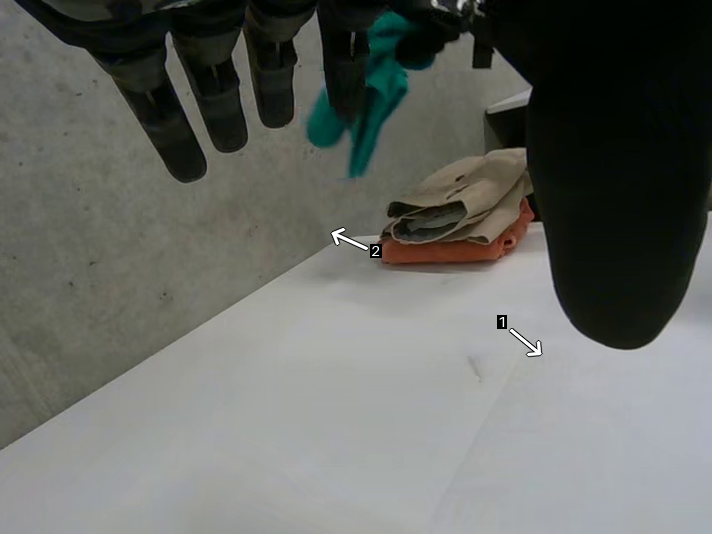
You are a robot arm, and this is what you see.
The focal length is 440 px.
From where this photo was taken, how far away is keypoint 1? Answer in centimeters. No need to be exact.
Depth: 41 cm.
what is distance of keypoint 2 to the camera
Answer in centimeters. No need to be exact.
102 cm.
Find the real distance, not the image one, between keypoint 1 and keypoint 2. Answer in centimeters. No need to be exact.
67 cm
